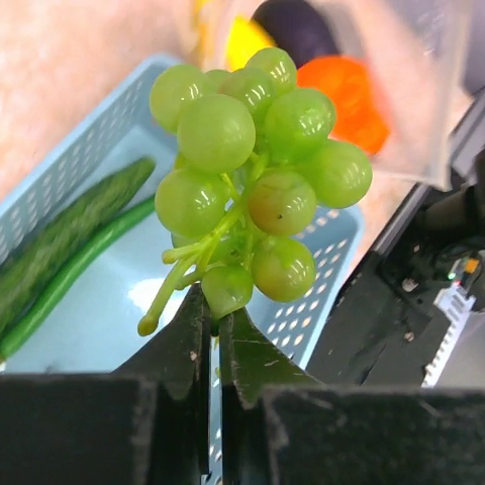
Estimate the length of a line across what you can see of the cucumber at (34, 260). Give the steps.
Physical size ≈ 2.8 cm
Opposite edges: (21, 248), (53, 276)
Apparent size = sqrt((53 - 21)^2 + (276 - 248)^2) = 43 px
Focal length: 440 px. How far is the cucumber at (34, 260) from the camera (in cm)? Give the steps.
Distance from the camera = focal length * physical size / apparent size = 440 * 2.8 / 43 = 28.7 cm
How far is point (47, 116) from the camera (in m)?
0.36
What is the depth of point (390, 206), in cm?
48.0
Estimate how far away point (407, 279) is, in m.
0.44
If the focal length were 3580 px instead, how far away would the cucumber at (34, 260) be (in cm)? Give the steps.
Distance from the camera = focal length * physical size / apparent size = 3580 * 2.8 / 43 = 233.1 cm
